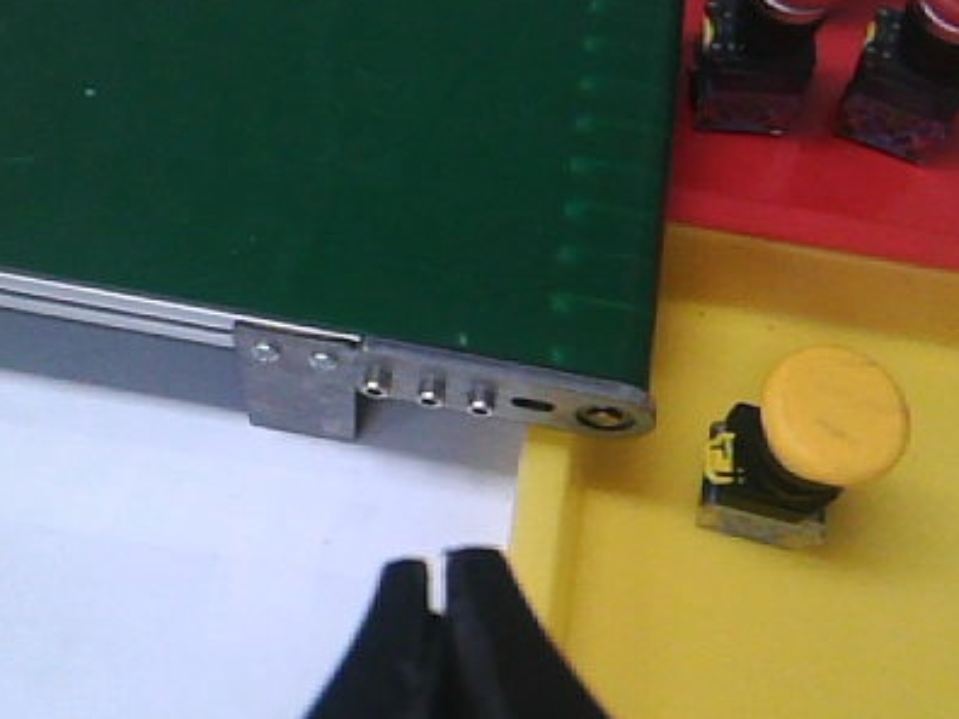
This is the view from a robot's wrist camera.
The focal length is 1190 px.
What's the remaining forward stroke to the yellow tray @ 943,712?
18.7cm
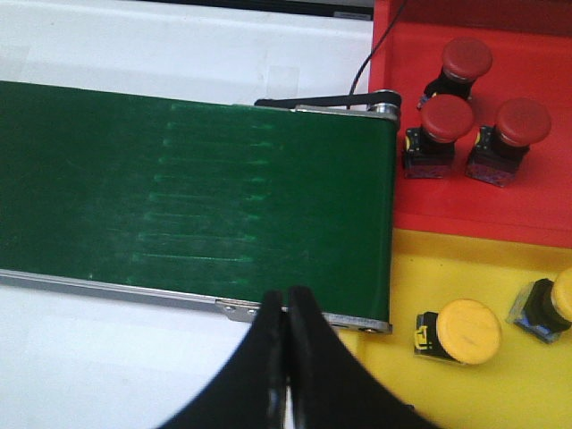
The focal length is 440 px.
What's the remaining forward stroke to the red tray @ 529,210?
24.9cm
